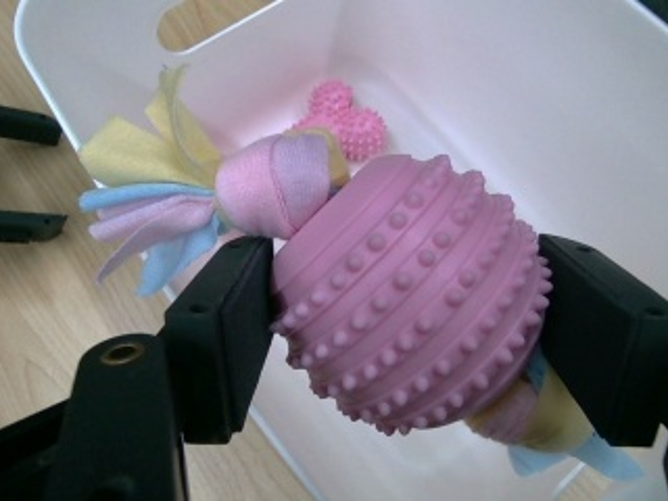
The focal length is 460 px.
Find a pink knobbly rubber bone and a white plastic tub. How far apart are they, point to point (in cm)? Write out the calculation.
Pink knobbly rubber bone: pixel (355, 126), depth ≈ 27.5 cm
White plastic tub: pixel (554, 88), depth ≈ 20.9 cm
Offset in the image plane ≈ 9.3 cm
Depth offset = 27.5 − 20.9 = 6.6 cm
Distance = √(offset in the image plane² + depth offset²) = √(9.3² + 6.6²) = 11.4 cm
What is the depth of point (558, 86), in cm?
20.6
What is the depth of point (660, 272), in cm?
20.8
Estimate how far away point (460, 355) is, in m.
0.077
